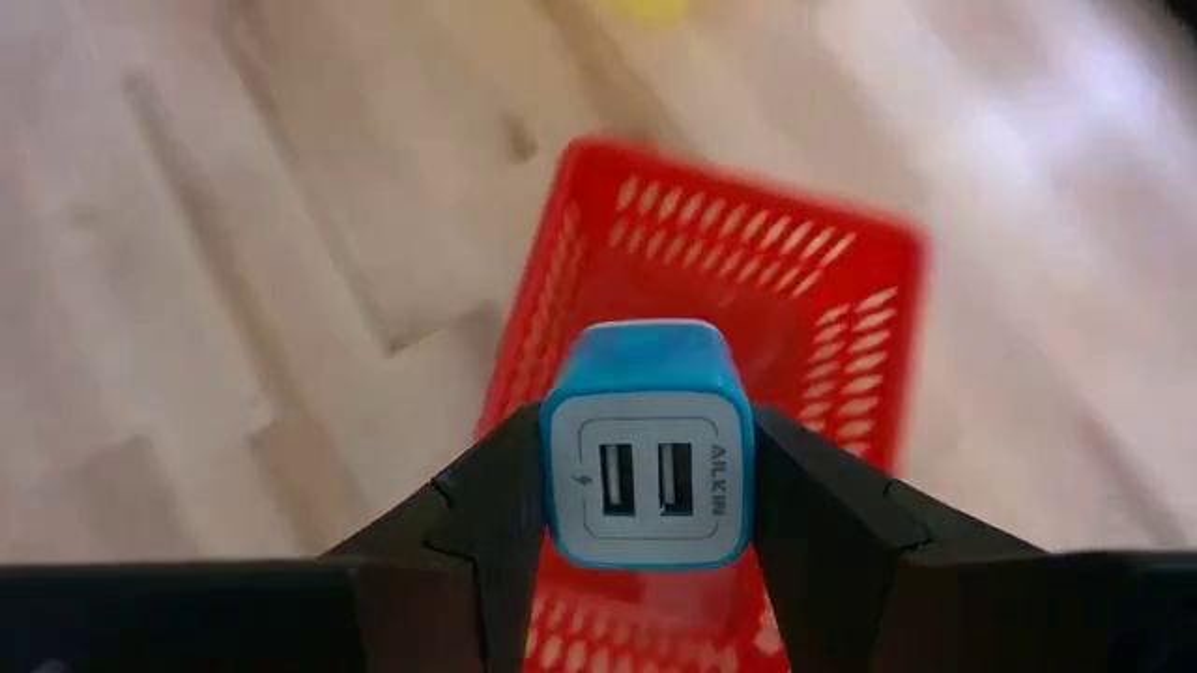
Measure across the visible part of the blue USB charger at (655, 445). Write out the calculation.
True size ≈ 3.1 cm
Opposite edges: (541, 445), (754, 445)
Size in the image = 754 − 541 = 213 px
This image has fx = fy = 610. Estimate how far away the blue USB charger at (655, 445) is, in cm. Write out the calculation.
Distance = focal length × true size ÷ size in the image = 610 × 3.1 ÷ 213 = 8.9 cm
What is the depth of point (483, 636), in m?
0.065
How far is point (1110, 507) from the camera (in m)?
0.224
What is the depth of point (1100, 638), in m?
0.037
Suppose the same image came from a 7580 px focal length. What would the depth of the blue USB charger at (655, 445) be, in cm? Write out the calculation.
Distance = focal length × true size ÷ size in the image = 7580 × 3.1 ÷ 213 = 110.3 cm
